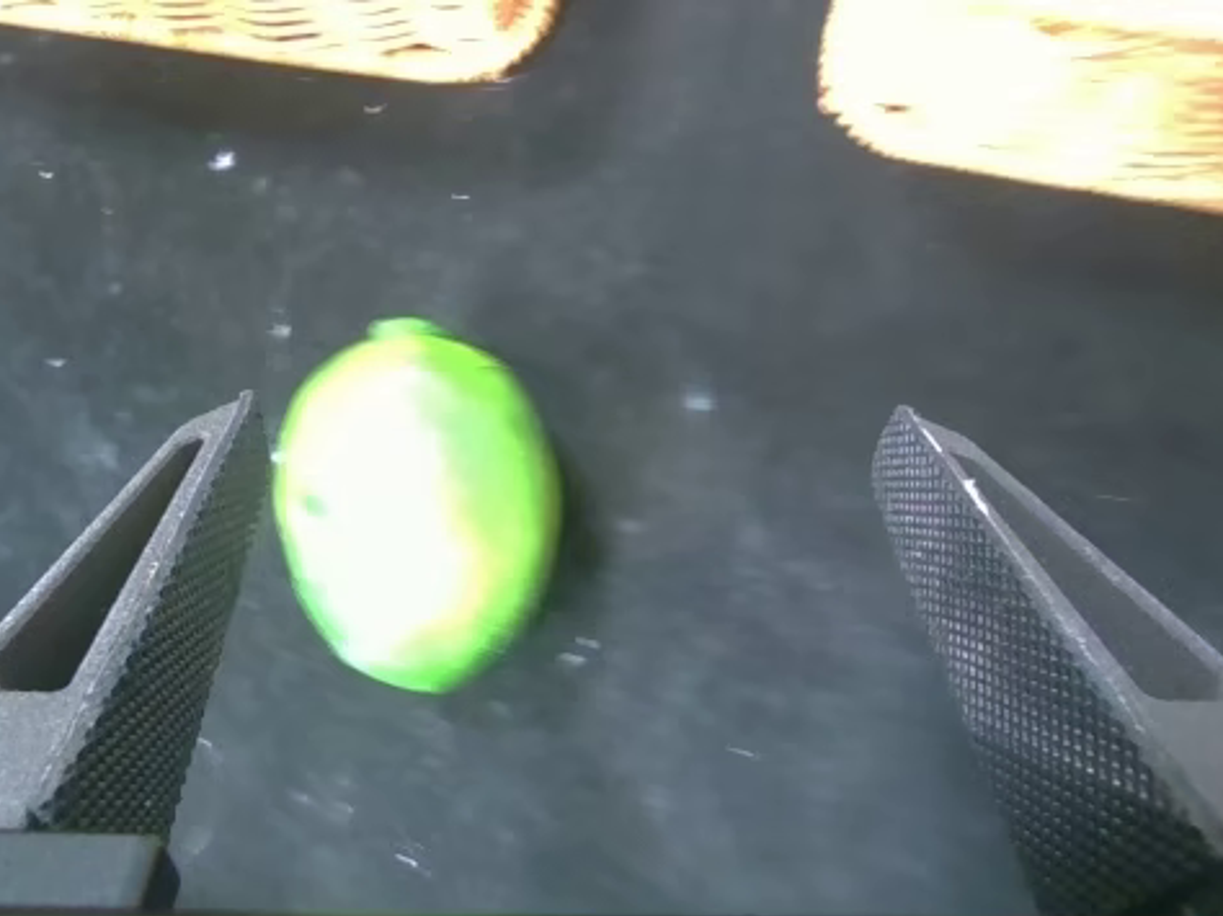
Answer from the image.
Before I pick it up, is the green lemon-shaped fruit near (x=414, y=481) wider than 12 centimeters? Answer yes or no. No.
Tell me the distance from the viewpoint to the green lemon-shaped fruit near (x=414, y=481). 0.17 meters.
